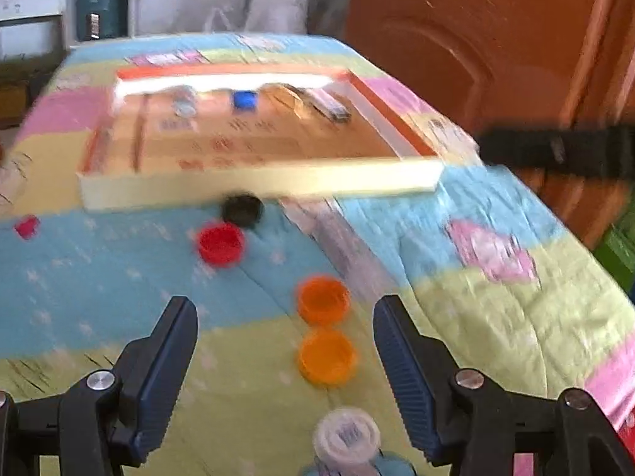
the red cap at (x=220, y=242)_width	3.1 cm
